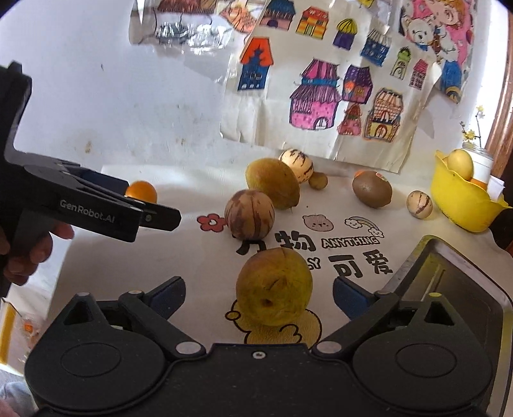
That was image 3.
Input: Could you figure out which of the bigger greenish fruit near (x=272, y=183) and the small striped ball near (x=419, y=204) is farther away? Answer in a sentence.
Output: The small striped ball is the farther one.
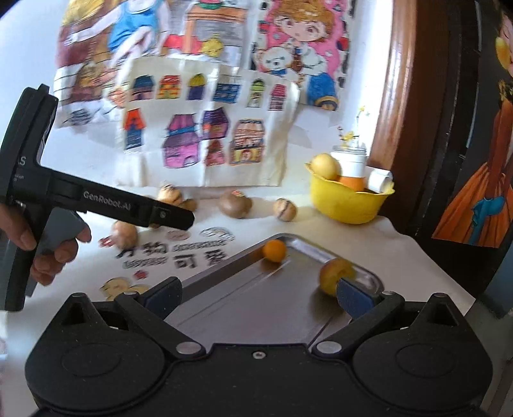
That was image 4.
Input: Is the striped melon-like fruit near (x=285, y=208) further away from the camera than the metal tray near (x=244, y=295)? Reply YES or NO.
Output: YES
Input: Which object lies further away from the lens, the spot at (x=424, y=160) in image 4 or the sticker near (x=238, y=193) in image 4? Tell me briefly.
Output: Looks like the spot at (x=424, y=160) in image 4.
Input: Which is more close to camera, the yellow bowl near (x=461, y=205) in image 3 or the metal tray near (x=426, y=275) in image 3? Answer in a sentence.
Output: That's the metal tray.
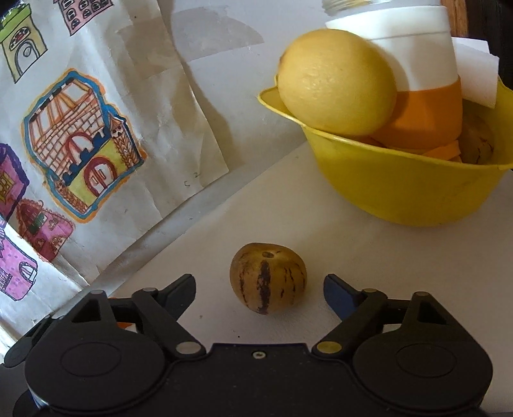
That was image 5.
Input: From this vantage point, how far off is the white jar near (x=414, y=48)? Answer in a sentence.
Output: I'd say 85 mm.
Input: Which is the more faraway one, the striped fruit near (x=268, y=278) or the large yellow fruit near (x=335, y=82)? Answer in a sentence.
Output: The farther one is the striped fruit.
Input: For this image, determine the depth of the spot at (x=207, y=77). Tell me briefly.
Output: 172 mm.
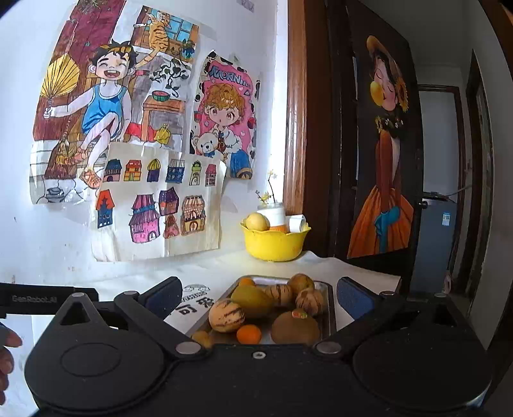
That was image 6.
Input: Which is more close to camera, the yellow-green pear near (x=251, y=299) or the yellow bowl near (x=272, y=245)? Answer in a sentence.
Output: The yellow-green pear is the nearer one.
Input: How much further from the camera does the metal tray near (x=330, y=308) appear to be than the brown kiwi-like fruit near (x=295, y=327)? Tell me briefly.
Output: Estimated 98 mm.
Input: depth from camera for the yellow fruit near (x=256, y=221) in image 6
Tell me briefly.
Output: Close to 635 mm.
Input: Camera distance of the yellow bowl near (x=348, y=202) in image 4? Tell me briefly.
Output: 453 mm, roughly.
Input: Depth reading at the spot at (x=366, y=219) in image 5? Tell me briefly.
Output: 172 mm, roughly.
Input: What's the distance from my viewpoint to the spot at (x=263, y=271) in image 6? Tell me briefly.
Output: Around 576 mm.
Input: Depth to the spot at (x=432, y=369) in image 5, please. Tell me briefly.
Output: Around 40 mm.
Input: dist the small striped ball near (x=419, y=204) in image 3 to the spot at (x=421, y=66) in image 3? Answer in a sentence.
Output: The distance is about 258 mm.
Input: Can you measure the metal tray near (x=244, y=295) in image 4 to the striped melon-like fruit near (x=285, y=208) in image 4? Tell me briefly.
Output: About 214 mm.
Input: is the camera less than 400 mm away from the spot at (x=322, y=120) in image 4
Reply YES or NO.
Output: NO
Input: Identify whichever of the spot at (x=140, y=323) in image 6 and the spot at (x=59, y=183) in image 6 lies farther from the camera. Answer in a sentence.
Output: The spot at (x=59, y=183) in image 6 is more distant.
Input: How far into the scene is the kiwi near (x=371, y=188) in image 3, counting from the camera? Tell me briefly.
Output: Depth: 318 mm.
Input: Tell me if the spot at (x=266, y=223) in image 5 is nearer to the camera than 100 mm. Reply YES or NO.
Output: NO
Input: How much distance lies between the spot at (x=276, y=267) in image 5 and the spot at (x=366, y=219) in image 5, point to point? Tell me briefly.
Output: Around 89 mm, point to point.
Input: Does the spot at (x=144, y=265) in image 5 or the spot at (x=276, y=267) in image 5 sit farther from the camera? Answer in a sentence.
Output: It's the spot at (x=144, y=265) in image 5.
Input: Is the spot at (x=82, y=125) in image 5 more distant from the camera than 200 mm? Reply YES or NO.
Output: NO
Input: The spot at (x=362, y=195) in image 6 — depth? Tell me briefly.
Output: Approximately 1074 mm.
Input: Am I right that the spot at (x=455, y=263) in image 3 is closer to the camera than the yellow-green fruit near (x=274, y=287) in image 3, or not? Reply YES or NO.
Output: NO
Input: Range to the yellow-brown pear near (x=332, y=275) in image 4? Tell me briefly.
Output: Somewhere near 286 mm.
